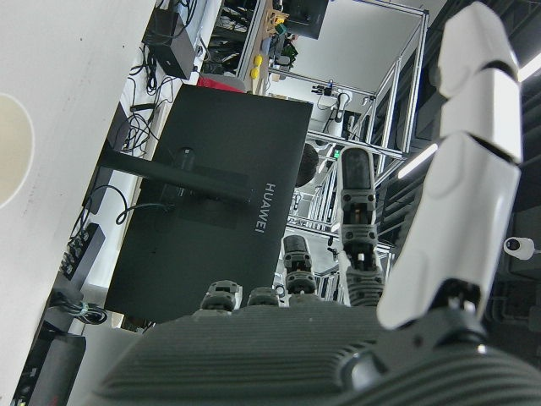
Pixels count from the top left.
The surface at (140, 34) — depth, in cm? 70.3 centimetres
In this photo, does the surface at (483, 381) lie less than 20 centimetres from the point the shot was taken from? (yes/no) yes
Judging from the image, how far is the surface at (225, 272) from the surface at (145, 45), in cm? 57.2 centimetres
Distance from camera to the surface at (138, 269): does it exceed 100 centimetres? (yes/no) no
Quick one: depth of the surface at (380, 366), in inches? 3.2 inches
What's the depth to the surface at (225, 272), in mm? 769 millimetres
